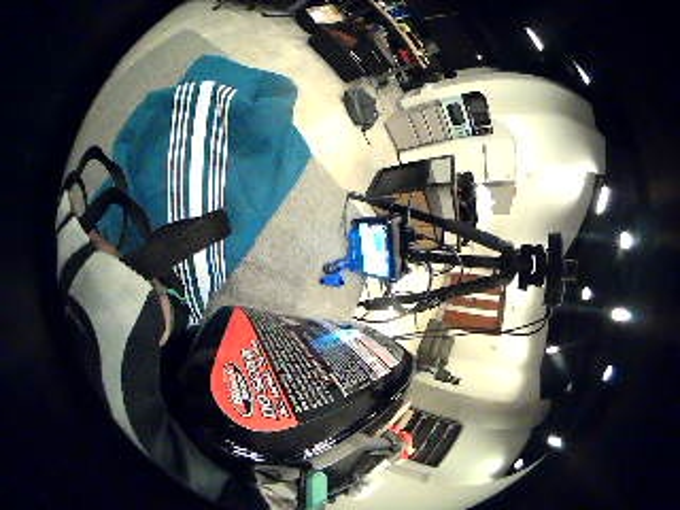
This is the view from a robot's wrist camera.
> In terms of depth, which comes first from the camera: the spot at pixel column 287, row 147 or the spot at pixel column 247, row 143?
the spot at pixel column 247, row 143
> I'd like the distance from the camera to the spot at pixel column 375, row 202.
around 15.9 inches
> Is the spot at pixel column 270, row 309 in excess of 20 inches from the lens?
no
> Check whether the distance from the camera to the spot at pixel column 430, row 162 exceeds 80 inches.
no
> For my depth test, please say which of the spot at pixel column 241, row 234 and the spot at pixel column 345, row 143 is the farther object.
the spot at pixel column 345, row 143
> The spot at pixel column 247, row 143 and the spot at pixel column 287, row 147: distance?
around 3.3 inches
> Estimate, in the real 3D scene, the distance from the spot at pixel column 241, row 234 to the spot at pixel column 430, row 162.
around 54.4 inches
